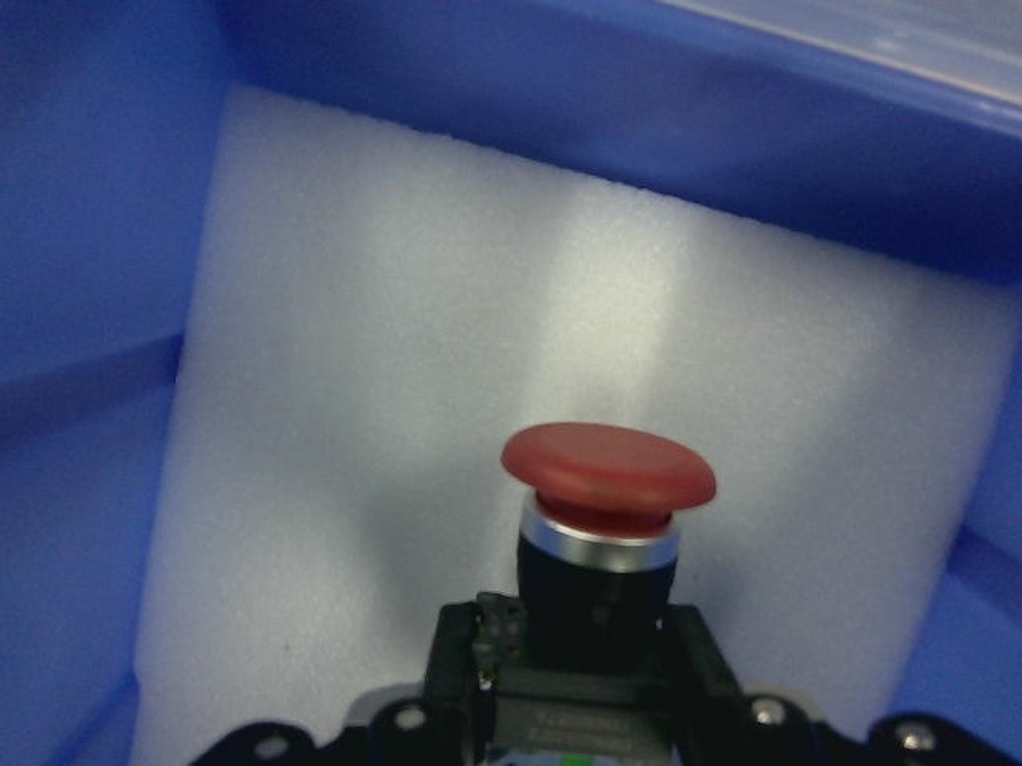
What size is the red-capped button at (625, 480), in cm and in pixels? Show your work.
True size ~ 3.8 cm
Edge pixels: (504, 464), (714, 493)
Size in pixels = sqrt((714 - 504)**2 + (493 - 464)**2) = 212 px
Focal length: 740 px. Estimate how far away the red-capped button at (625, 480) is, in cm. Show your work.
Distance = focal length * true size / size in pixels = 740 * 3.8 / 212 = 13.3 cm
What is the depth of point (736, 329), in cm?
15.7
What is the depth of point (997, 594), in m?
0.149
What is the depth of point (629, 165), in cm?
14.6
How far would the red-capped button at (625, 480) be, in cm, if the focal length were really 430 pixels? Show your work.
Distance = focal length * true size / size in pixels = 430 * 3.8 / 212 = 7.7 cm
